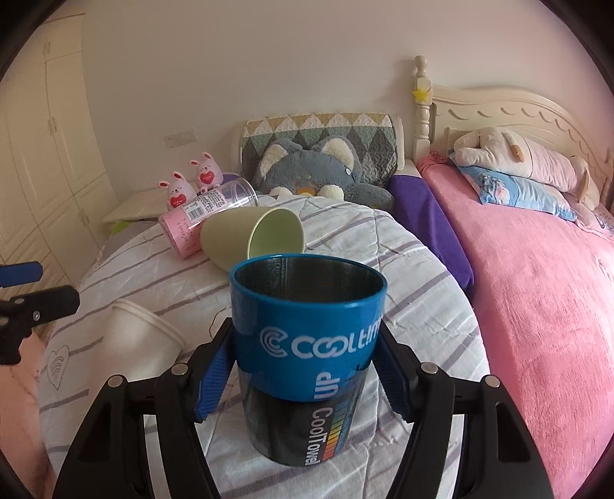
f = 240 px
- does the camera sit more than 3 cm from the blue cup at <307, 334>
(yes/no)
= yes
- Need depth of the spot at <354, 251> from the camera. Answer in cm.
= 26.9
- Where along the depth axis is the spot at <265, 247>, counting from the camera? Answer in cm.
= 26.1
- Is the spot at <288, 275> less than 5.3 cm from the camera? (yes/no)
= no
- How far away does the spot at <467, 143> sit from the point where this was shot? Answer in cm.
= 73.3
